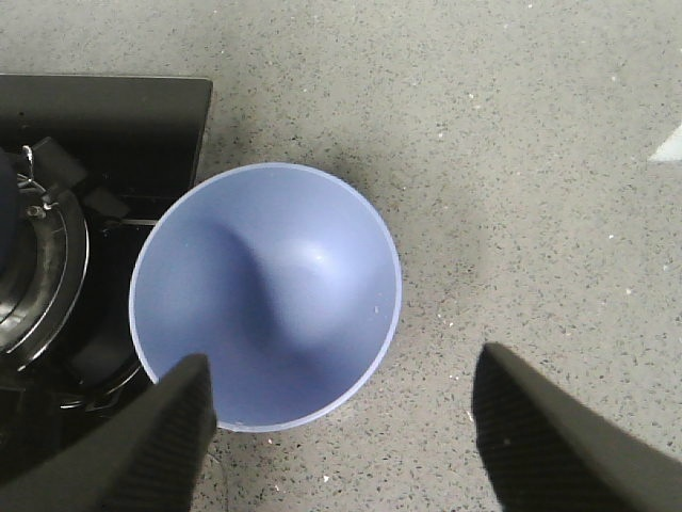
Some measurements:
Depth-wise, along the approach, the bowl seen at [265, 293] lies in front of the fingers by 21.4 cm.
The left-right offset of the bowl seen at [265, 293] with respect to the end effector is 5.0 cm to the left.
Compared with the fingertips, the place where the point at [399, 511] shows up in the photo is lower.
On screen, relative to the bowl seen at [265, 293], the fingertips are lower.
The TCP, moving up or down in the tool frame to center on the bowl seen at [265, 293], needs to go 8.1 cm down.
